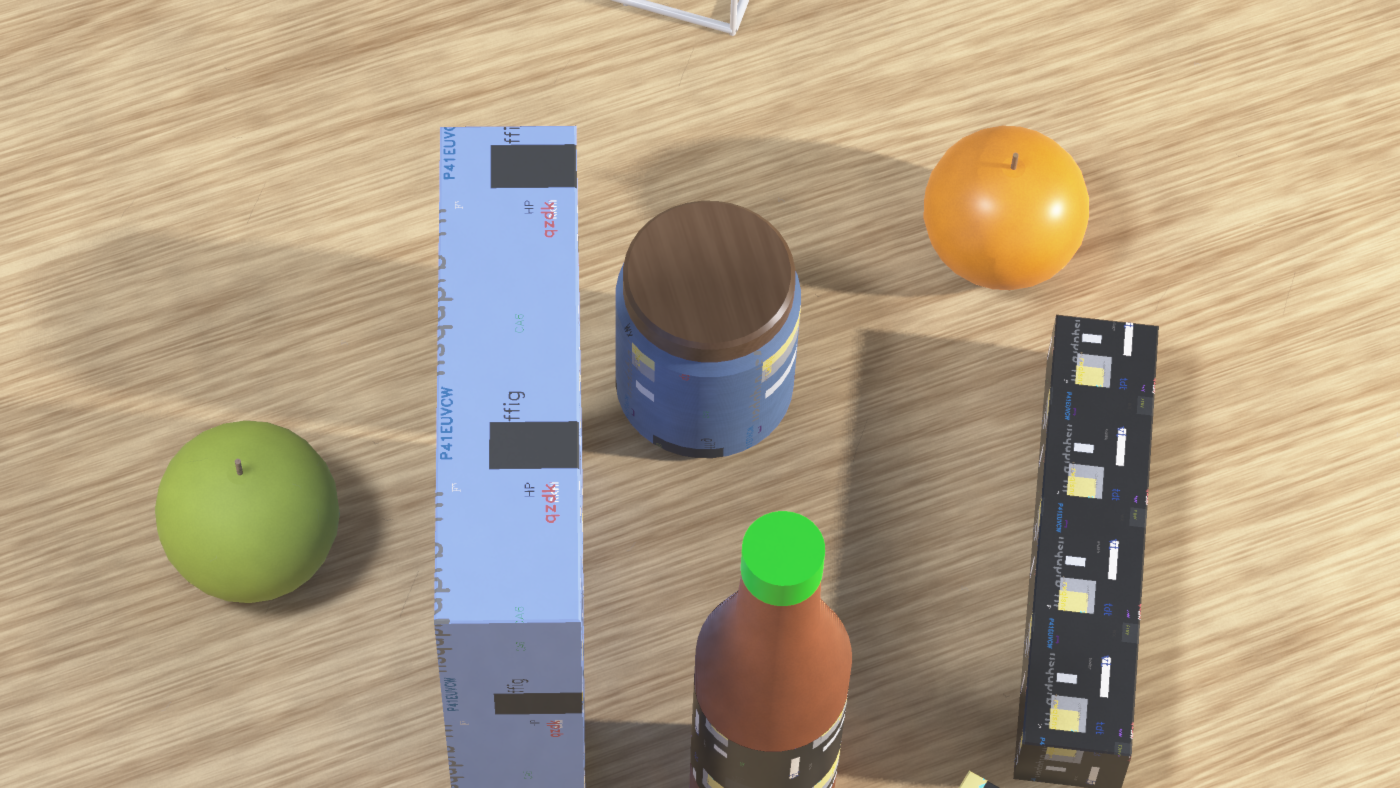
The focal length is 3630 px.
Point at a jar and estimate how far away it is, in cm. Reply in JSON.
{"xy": [706, 329], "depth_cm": 150.0}
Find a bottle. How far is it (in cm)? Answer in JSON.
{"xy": [771, 669], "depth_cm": 135.2}
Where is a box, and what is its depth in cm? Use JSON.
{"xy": [1087, 555], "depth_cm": 152.1}
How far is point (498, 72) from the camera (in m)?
1.677
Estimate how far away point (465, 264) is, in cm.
131.5
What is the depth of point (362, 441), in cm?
158.4
